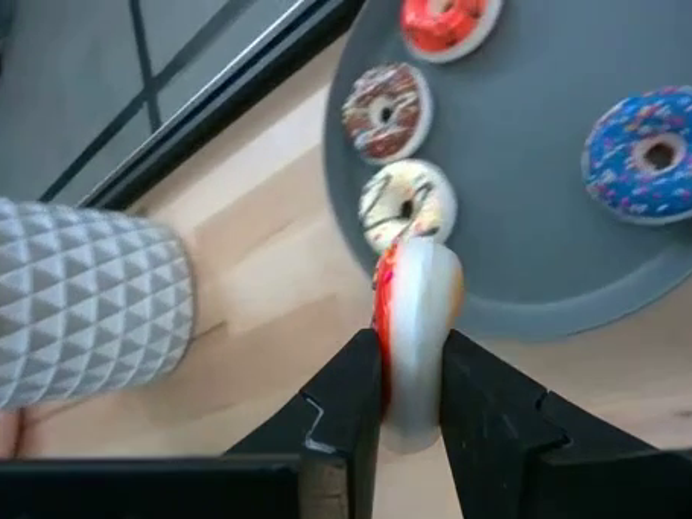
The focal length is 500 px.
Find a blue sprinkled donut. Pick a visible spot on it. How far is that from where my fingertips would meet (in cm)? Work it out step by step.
Where the fingertips would meet: at (417, 356), depth ~ 10.9 cm
Blue sprinkled donut: at (662, 154), depth ~ 18.0 cm
Forward = object depth - fingertip depth = 18.0 - 10.9 = 7.1 cm
Right of the fingertips ~ 9.7 cm
Down from the fingertips ~ -6.1 cm
Straight-line distance = sqrt(forward**2 + right**2 + down**2) = sqrt(7.1**2 + 9.7**2 + (-6.1)**2) = 13.5 cm
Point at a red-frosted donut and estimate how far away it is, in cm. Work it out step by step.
Location: (449, 25)
Edges: (403, 31), (490, 31)
Apparent size = 490 - 403 = 87 px
Real size ~ 4.3 cm
Distance = focal length * real size / apparent size = 500 * 4.3 / 87 = 24.7 cm
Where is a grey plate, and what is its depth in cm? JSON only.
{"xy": [566, 267], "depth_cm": 20.4}
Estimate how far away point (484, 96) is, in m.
0.23
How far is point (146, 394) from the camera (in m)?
0.39
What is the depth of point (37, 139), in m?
2.55
